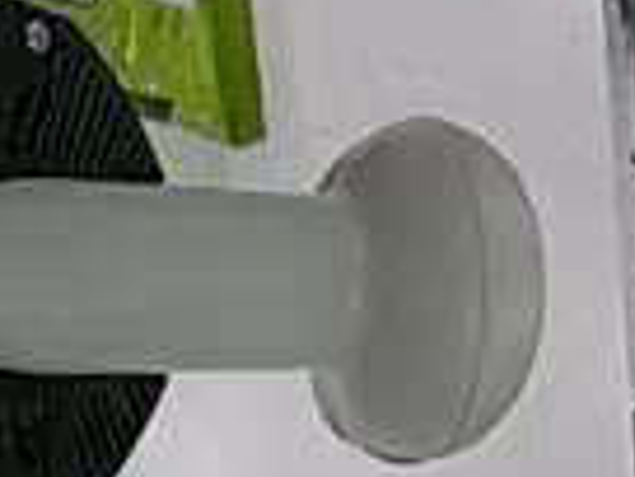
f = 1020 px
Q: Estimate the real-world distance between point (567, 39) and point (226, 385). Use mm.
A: 268
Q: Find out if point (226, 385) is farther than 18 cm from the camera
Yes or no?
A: yes
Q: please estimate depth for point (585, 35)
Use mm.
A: 525
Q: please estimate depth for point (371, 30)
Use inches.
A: 16
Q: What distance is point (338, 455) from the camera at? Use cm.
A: 40
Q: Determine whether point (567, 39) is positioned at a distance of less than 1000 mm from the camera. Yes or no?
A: yes
